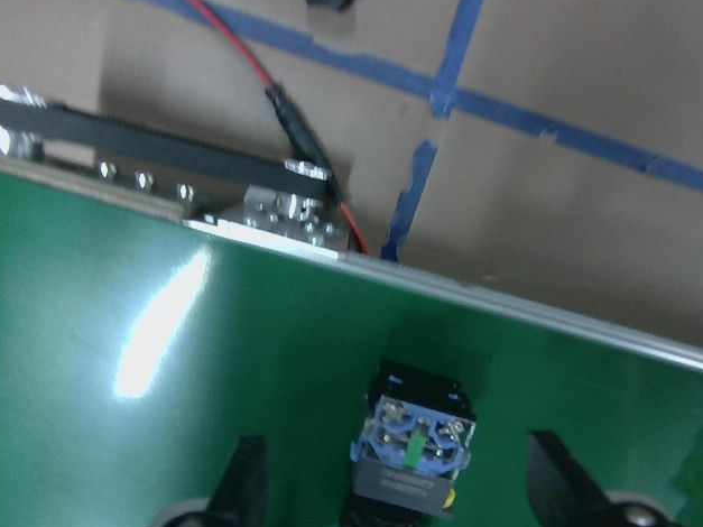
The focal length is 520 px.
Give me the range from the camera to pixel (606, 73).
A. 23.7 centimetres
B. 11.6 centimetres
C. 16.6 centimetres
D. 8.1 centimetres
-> A. 23.7 centimetres
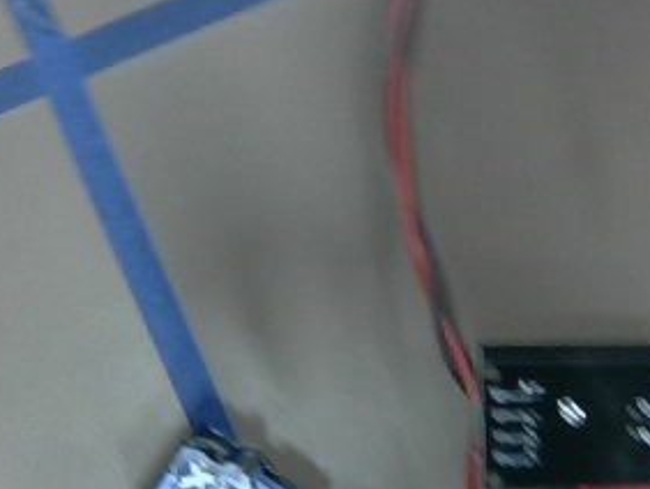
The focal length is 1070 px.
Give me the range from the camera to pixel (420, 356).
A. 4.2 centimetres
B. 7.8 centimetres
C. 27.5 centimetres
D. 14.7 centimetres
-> C. 27.5 centimetres
